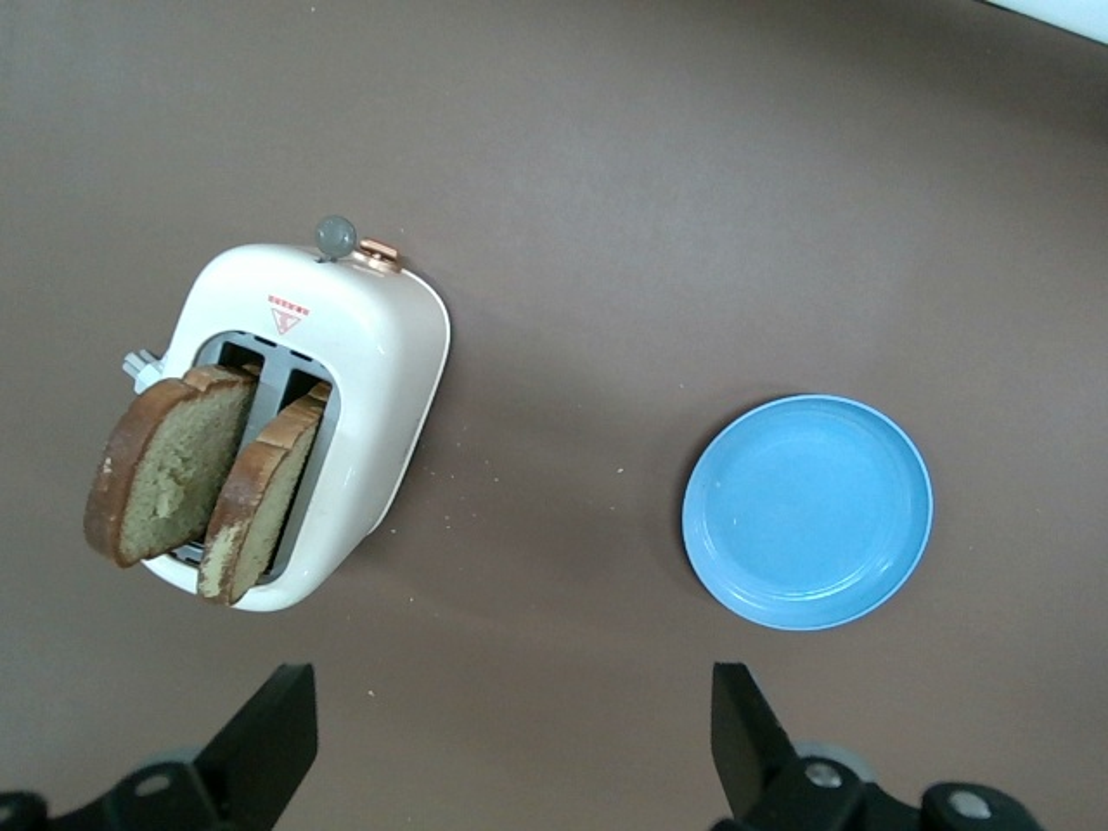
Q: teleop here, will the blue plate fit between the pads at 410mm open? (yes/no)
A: Yes.
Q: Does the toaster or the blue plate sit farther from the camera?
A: The blue plate.
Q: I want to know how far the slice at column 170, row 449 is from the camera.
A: 341mm.
